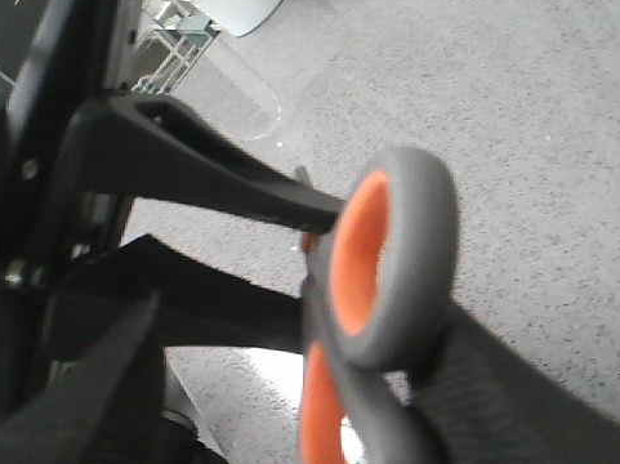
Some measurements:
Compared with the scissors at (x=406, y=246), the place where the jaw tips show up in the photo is lower.
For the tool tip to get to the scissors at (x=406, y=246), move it 2 cm right, 3 cm up and 2 cm back.
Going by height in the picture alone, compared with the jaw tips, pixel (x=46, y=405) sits lower.
